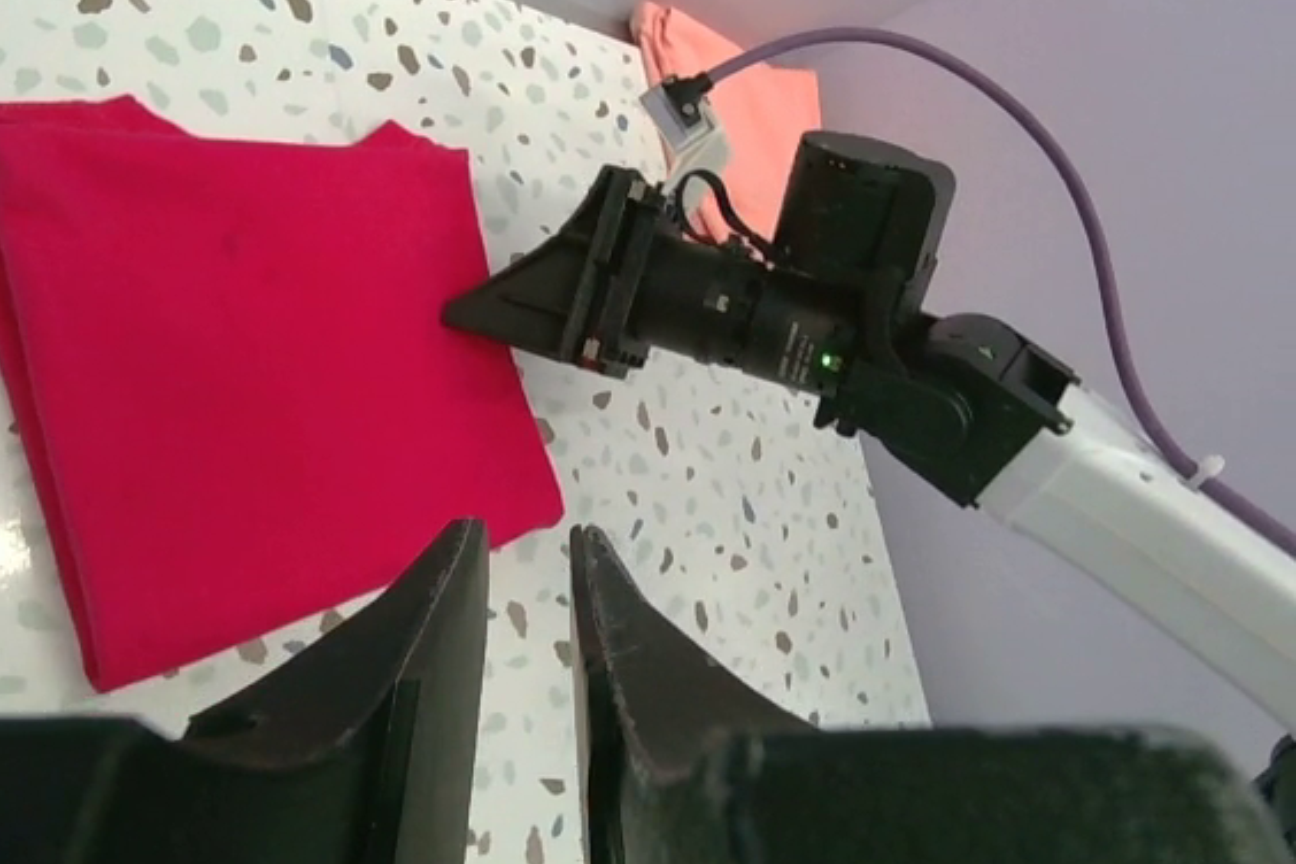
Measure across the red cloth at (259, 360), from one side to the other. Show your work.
True size ≈ 21.6 cm
Edges: (194, 138), (331, 603)
Apparent size = √((331 - 194)² + (603 - 138)²) = 485 px
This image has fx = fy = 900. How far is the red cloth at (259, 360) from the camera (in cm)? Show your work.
Depth = focal length · true size / apparent size = 900 · 21.6 / 485 = 40.1 cm
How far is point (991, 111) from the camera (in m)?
0.783
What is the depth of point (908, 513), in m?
0.839
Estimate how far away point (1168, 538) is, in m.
0.356
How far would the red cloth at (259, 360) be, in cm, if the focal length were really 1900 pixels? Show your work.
Depth = focal length · true size / apparent size = 1900 · 21.6 / 485 = 84.6 cm
